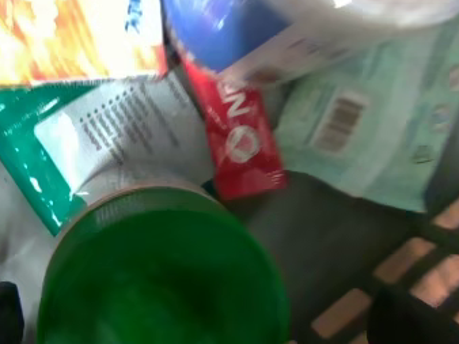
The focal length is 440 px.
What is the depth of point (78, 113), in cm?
18.0
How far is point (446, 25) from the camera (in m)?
0.187
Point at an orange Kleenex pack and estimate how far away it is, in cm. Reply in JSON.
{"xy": [50, 10], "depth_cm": 14.9}
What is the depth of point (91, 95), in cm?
18.0
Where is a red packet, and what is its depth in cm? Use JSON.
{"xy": [250, 173], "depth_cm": 18.3}
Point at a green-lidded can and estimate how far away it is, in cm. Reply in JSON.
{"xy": [163, 318], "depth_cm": 11.0}
